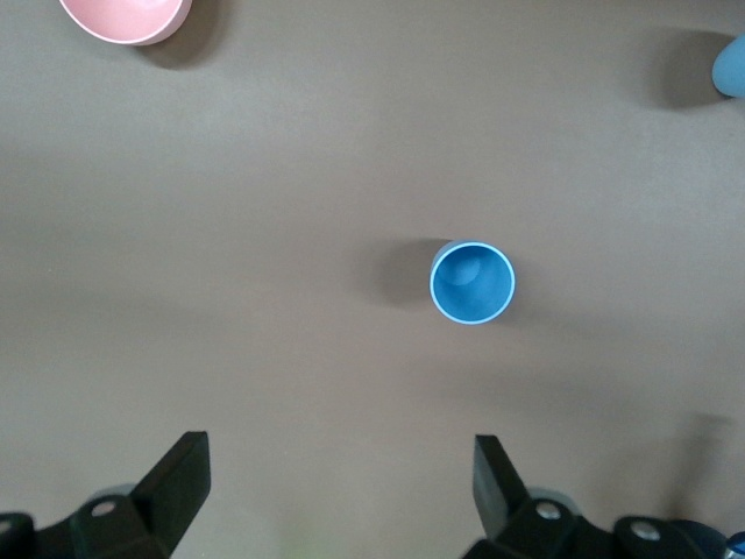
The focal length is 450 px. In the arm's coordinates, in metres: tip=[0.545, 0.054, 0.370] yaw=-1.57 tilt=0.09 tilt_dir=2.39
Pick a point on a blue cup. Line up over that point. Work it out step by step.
Blue cup: pixel (472, 276)
Spot straight below the gripper: (383, 273)
Offset right in the picture: about 0.103 m
Offset up in the picture: about -0.003 m
Picture right, in the arm's axes = (cos(yaw), sin(yaw)) = (cos(-1.57), sin(-1.57)) = (0.001, -1.000)
Picture up, in the arm's axes = (-sin(yaw), cos(yaw)) = (1.000, 0.001)
Move = offset right * picture right + offset up * picture up = 0.103 * (0.001, -1.000) + (-0.003) * (1.000, 0.001) = (-0.003, -0.103) m
Target = tip + move = (0.545, 0.054) + (-0.003, -0.103) = (0.542, -0.049) m
Distance to move = sqrt((-0.003)^2 + (-0.103)^2) = 0.103 m
Lined up to begin with (within 0.02 m)? 0.103 >= 0.02, so no
